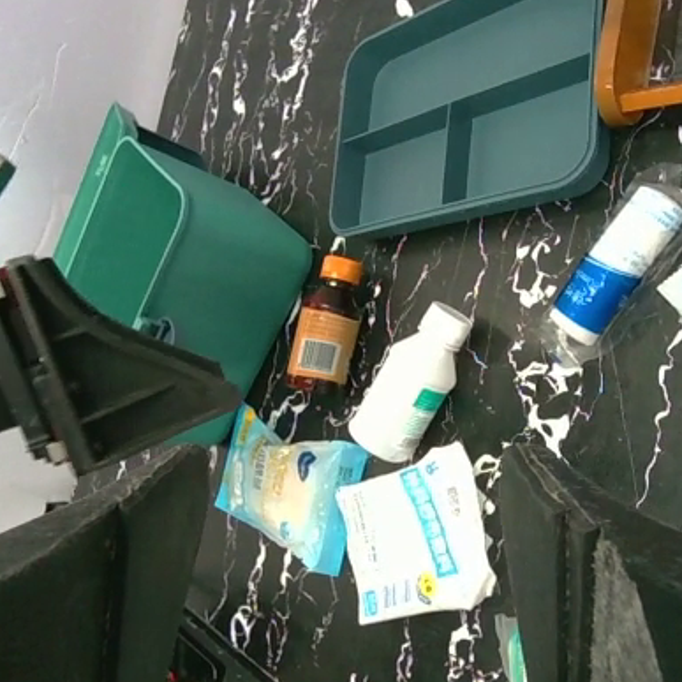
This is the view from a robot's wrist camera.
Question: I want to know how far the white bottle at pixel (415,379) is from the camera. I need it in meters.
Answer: 0.420 meters, roughly.

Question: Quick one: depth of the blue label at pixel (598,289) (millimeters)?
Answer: The blue label at pixel (598,289) sits about 355 millimeters away.

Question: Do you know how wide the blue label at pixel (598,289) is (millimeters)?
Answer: My estimate is 28 millimeters.

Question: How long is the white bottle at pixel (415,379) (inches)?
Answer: I make the white bottle at pixel (415,379) about 4.0 inches.

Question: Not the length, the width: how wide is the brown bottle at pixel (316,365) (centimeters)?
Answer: 4.2 centimeters

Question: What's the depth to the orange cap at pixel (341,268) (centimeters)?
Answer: Its depth is about 49.2 centimeters.

